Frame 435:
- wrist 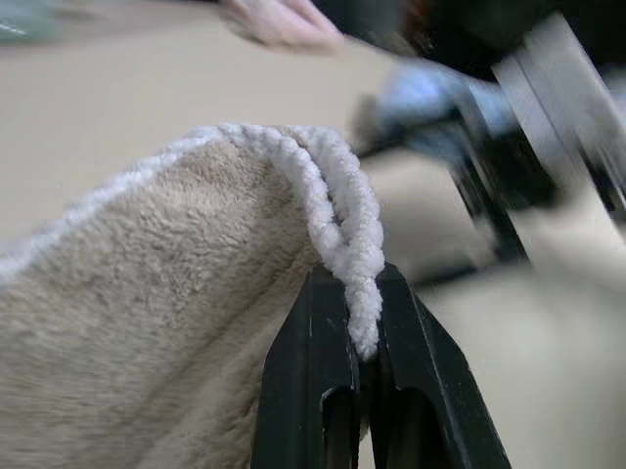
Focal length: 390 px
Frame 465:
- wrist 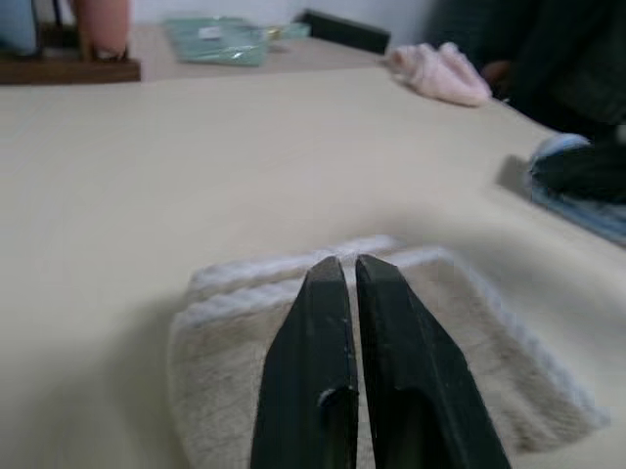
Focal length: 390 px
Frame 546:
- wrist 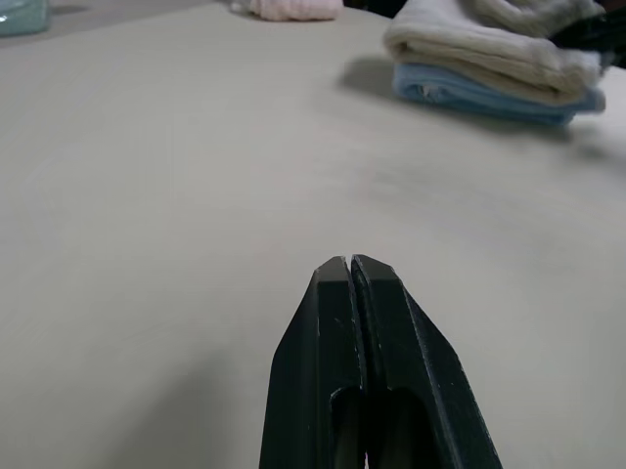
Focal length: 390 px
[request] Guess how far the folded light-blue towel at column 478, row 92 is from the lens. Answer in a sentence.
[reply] The camera sees the folded light-blue towel at column 478, row 92 at a depth of 32.9 cm.
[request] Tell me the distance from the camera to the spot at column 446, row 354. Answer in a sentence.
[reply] Measured from the camera, the spot at column 446, row 354 is 6.6 cm away.
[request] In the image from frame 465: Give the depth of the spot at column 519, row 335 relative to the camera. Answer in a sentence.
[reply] The spot at column 519, row 335 lies at roughly 18.4 cm from the camera.
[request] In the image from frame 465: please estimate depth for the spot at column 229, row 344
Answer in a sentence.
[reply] The image puts the spot at column 229, row 344 at a depth of 14.5 cm.
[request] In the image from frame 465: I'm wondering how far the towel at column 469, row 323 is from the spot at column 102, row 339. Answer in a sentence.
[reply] The spot at column 102, row 339 and the towel at column 469, row 323 are 17.3 cm apart.
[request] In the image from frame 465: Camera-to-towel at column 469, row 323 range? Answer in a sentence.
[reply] The distance from the camera to the towel at column 469, row 323 is 18.8 cm.
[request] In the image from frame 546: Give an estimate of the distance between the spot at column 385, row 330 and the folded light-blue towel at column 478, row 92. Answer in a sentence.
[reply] Measured point to point, the spot at column 385, row 330 and the folded light-blue towel at column 478, row 92 are 32.5 cm apart.
